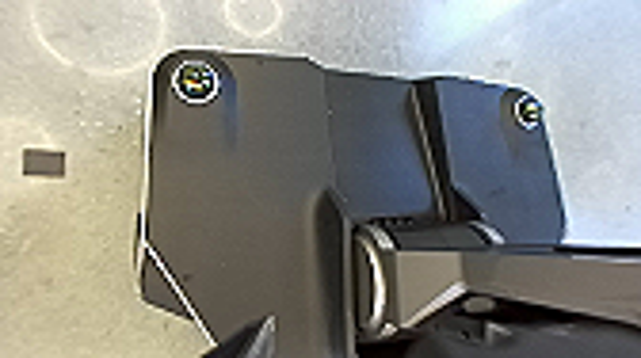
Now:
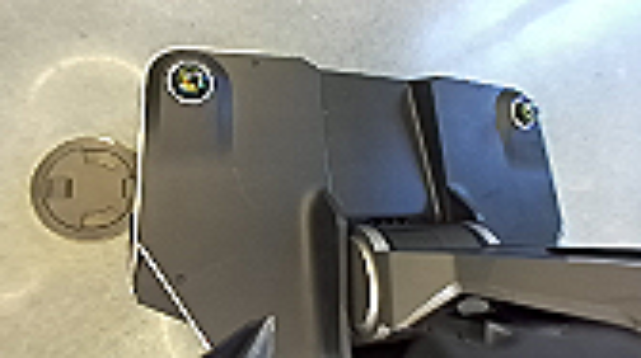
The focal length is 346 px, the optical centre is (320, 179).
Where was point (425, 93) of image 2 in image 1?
[429, 92]
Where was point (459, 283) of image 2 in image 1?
[465, 283]
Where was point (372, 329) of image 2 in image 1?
[376, 328]
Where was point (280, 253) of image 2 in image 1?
[286, 252]
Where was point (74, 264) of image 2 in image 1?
[79, 264]
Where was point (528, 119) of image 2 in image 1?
[532, 119]
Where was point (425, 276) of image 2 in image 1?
[432, 274]
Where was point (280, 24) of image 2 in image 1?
[283, 24]
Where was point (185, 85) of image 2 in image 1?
[191, 85]
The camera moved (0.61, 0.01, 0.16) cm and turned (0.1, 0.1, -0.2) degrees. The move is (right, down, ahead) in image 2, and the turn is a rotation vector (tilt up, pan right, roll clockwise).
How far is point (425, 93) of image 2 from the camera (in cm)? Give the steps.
Match in image 1: (429, 92)
Lens distortion: small
Corrected for the turn = (429, 92) rotated by (-0.1, -0.1, 0.2) degrees = (429, 93)
Disparity in x = 429 − 425 = 4 px, too small to triangulate
Estimated depth ≈ 56.9 cm
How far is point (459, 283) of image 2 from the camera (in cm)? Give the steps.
Match in image 1: (465, 283)
Lens distortion: small
Corrected for the turn = (465, 283) rotated by (-0.1, -0.1, 0.2) degrees = (464, 284)
Disparity in x = 464 − 459 = 5 px, too small to triangulate
Estimated depth ≈ 28.6 cm
